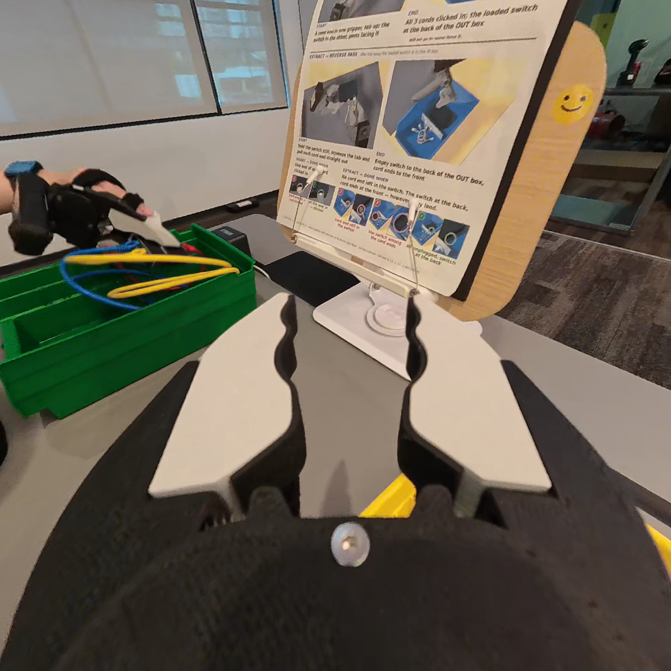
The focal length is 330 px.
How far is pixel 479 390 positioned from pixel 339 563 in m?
0.051

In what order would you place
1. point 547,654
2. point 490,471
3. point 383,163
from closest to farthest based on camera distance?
point 547,654
point 490,471
point 383,163

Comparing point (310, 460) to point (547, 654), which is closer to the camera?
point (547, 654)

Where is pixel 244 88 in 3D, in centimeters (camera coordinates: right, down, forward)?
(-77.5, -216.2, 278.9)

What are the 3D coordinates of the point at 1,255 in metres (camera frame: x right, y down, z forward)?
(-2.155, -0.533, 2.261)

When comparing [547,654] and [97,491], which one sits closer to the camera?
[547,654]

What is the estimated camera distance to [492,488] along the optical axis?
62 millimetres

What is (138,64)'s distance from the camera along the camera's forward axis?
2.292 meters

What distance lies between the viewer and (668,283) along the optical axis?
1.737 meters

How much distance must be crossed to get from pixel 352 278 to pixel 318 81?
1.018 ft

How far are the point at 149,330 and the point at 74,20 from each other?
2.868 metres

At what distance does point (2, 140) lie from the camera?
6.643ft

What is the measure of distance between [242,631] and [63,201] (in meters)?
0.544

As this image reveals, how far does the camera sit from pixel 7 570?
0.982ft

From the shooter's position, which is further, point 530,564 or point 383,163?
point 383,163

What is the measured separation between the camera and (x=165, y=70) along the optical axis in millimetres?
2399

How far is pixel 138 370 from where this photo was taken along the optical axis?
43.9 centimetres

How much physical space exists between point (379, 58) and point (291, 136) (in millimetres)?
151

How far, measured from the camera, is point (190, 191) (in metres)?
2.826

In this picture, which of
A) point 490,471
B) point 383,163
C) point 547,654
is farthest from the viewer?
point 383,163

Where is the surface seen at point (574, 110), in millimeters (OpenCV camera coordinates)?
(171, -161, 213)

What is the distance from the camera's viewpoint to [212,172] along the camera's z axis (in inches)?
112.73

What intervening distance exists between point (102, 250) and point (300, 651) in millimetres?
558
